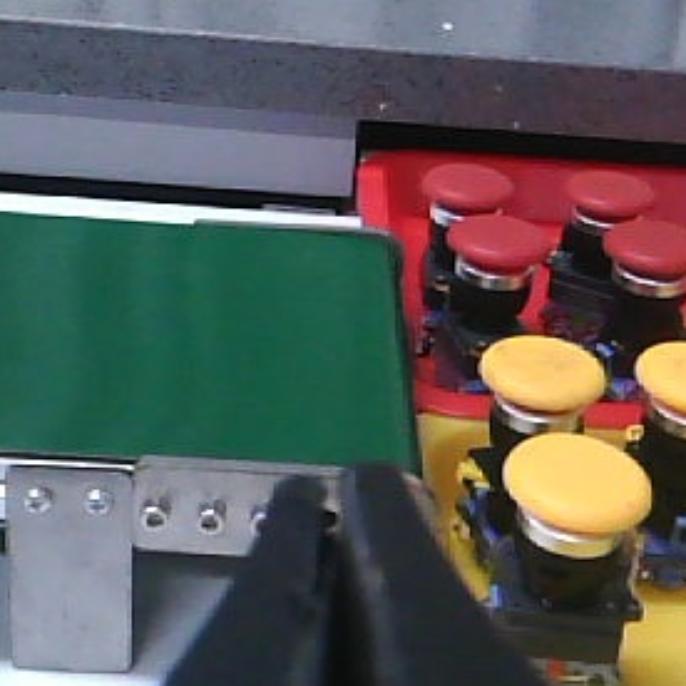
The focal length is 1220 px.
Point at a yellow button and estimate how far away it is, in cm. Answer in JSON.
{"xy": [575, 483], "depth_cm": 31.5}
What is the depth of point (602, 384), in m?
0.367
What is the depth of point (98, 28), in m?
0.598
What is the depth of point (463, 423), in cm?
42.4
